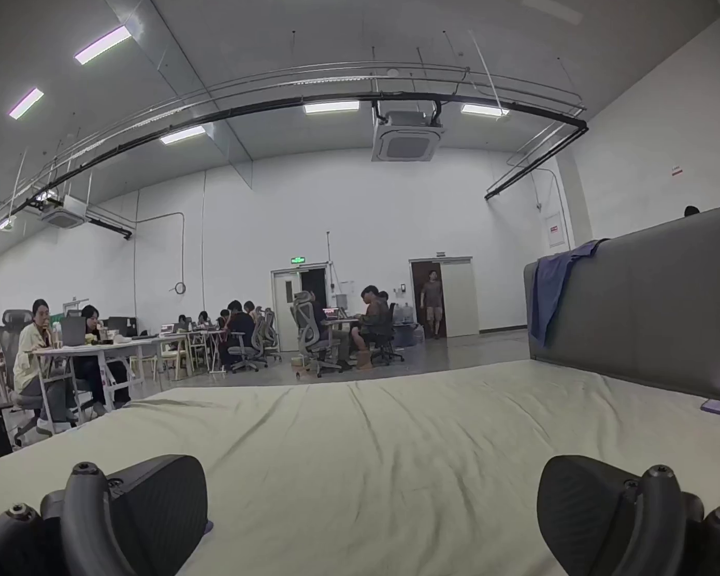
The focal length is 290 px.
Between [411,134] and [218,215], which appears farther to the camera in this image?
[218,215]

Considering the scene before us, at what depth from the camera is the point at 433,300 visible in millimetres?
7401

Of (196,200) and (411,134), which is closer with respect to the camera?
(411,134)

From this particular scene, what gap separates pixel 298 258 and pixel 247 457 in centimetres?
700.1

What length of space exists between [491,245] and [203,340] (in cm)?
736.8

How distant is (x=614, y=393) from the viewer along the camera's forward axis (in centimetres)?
64.8

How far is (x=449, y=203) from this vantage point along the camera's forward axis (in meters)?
7.633

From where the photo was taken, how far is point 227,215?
7.412 meters

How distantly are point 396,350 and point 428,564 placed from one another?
19.322 ft

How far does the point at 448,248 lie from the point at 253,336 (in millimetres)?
5325

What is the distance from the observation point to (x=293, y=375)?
164.75 inches

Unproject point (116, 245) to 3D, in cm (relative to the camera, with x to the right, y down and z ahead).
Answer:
(-761.0, -151.3, 720.1)

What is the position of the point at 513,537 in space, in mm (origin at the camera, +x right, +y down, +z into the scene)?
(206, 332, 262)

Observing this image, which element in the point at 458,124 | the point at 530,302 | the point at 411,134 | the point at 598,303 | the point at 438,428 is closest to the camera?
the point at 438,428

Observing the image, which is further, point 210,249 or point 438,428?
point 210,249

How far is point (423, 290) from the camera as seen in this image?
7.433m

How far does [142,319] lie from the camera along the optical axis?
702.0cm

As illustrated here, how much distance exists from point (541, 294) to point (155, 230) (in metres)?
9.339

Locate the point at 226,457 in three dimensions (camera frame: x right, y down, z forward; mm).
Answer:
(-330, 404, 589)

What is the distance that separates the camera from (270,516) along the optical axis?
0.374m

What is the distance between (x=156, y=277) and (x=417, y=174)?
7841 millimetres

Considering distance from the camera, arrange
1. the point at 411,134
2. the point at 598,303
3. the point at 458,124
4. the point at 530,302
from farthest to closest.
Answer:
the point at 458,124
the point at 411,134
the point at 530,302
the point at 598,303

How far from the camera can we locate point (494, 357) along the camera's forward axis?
4224 millimetres
